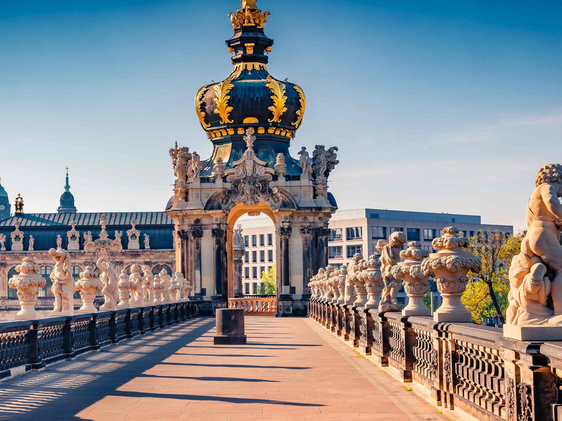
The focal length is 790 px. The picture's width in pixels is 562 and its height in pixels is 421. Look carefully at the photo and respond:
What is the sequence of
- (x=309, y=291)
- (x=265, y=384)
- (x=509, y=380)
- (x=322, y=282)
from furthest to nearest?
(x=309, y=291)
(x=322, y=282)
(x=265, y=384)
(x=509, y=380)

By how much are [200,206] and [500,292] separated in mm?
41959

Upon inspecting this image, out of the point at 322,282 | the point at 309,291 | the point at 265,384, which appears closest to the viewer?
the point at 265,384

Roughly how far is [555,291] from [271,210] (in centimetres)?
4067

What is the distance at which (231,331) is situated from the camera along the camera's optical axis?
22.2 metres

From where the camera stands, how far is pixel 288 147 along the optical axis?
51003 millimetres

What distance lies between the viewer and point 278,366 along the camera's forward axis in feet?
53.9

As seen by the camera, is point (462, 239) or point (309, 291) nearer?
point (462, 239)

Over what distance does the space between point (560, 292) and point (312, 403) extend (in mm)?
4931

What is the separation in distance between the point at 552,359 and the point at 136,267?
1061 inches

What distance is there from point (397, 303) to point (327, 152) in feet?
106

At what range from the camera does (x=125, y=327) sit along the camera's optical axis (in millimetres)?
24758

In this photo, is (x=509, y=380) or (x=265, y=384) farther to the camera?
(x=265, y=384)

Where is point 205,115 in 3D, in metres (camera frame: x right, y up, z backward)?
(-4.93, 6.15, -51.01)

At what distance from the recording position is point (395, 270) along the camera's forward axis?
13.6 m

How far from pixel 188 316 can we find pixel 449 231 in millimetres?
32380

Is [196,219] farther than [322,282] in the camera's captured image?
Yes

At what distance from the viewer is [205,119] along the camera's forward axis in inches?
2012

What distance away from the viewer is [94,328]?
20.3 metres

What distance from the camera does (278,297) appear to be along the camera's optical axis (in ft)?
148

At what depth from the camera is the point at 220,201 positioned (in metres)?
45.5

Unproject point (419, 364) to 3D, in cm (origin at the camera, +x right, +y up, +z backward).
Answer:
(216, -239, -1232)

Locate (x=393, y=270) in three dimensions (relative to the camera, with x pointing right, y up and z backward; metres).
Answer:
(1.95, -1.05, -13.75)
